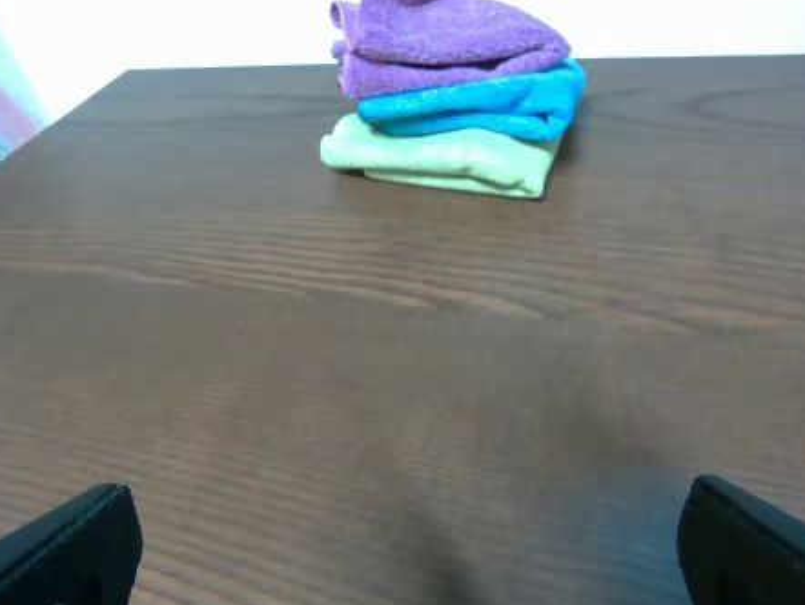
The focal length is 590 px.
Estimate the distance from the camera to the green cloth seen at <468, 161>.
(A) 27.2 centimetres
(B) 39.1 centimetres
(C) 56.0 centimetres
(B)
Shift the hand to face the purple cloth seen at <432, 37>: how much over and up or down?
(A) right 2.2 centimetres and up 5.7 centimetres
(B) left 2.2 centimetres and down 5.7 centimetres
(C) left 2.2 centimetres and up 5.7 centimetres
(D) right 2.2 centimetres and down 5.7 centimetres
(A)
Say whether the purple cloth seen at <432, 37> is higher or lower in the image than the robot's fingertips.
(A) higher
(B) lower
(A)
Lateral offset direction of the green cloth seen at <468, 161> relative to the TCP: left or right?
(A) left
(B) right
(B)
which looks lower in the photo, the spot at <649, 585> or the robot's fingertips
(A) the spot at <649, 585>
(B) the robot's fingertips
(A)
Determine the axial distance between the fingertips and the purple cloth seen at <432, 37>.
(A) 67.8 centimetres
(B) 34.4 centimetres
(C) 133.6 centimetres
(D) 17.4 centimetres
(B)
